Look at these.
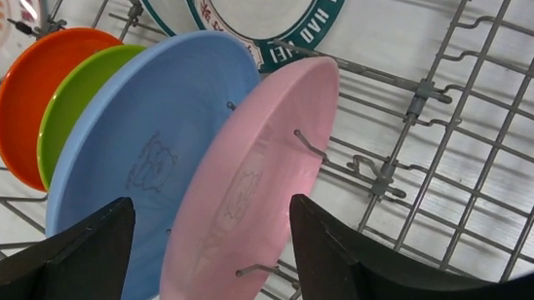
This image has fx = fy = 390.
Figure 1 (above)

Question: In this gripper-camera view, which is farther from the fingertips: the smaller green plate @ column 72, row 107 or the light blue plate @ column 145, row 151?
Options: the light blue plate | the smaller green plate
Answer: the smaller green plate

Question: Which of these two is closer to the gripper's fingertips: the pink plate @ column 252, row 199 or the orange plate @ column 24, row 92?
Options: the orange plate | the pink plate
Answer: the pink plate

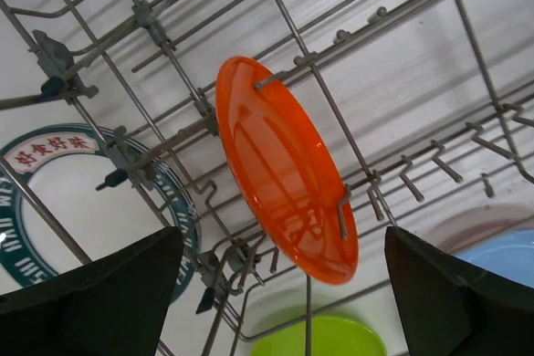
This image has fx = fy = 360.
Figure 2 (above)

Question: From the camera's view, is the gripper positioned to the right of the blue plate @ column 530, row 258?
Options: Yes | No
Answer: No

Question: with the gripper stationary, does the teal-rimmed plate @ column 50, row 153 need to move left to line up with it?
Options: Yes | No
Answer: No

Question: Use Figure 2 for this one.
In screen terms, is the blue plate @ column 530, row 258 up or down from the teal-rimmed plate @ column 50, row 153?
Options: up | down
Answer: down

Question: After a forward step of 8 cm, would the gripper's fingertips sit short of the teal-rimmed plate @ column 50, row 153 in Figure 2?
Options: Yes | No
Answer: Yes

